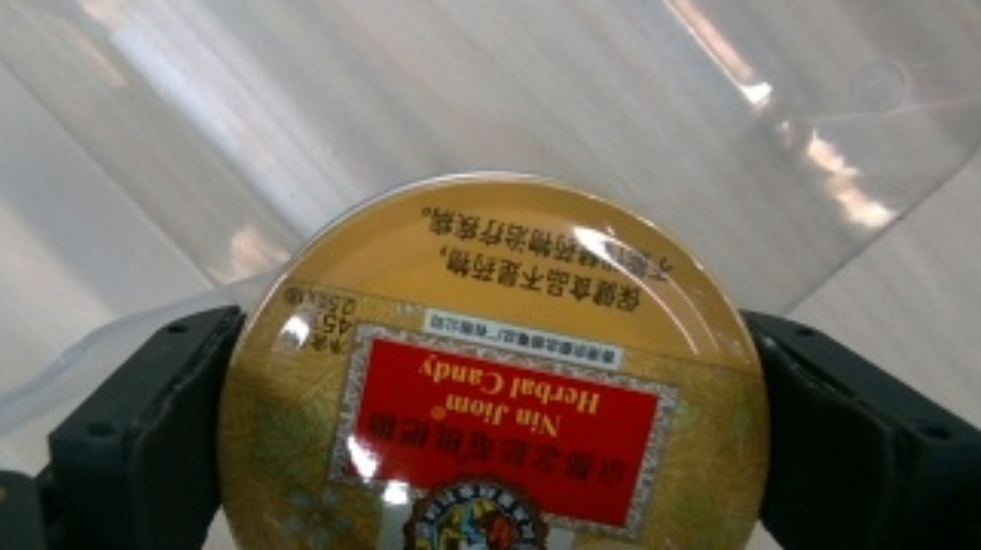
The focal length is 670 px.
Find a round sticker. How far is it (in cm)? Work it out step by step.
Pixel: (493, 420)
Edge pixels: (221, 423), (765, 423)
Apparent size = 765 - 221 = 544 px
Physical size ≈ 6.0 cm
Distance from the camera = focal length · physical size / apparent size = 670 · 6.0 / 544 = 7.4 cm
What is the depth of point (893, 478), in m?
0.062
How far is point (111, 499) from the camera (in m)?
0.062
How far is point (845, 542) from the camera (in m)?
0.068
